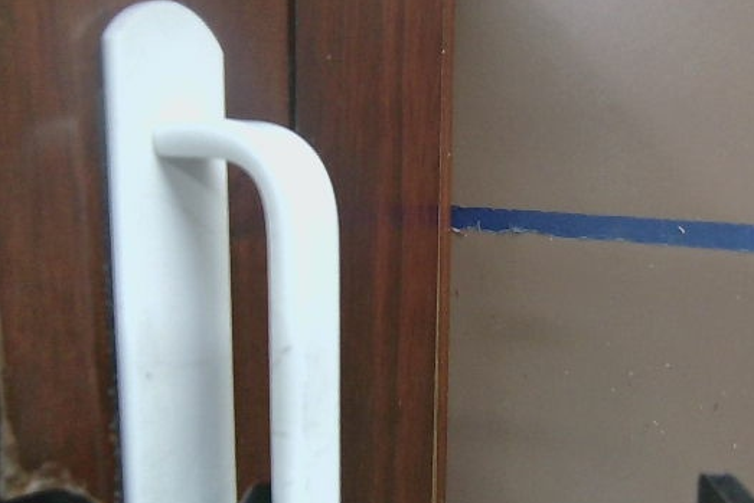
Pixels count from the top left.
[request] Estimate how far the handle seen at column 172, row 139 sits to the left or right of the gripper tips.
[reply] left 0.060 m
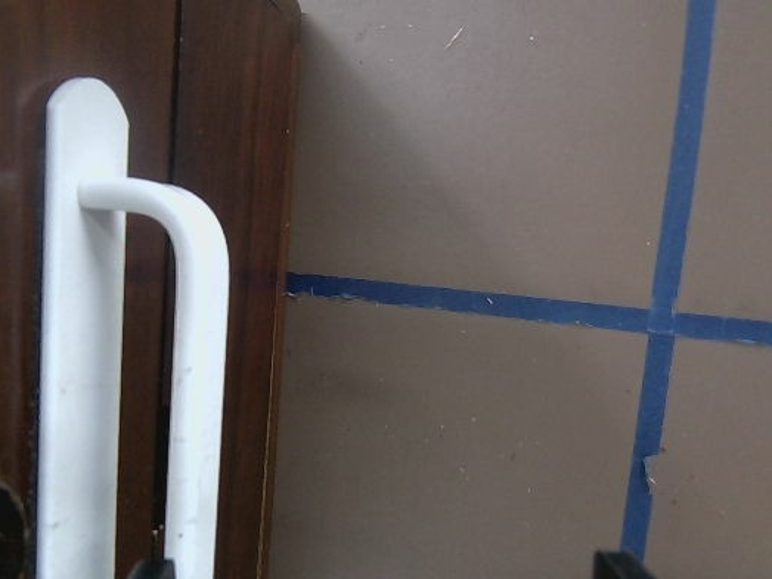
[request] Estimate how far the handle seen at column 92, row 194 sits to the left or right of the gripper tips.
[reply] left 0.063 m
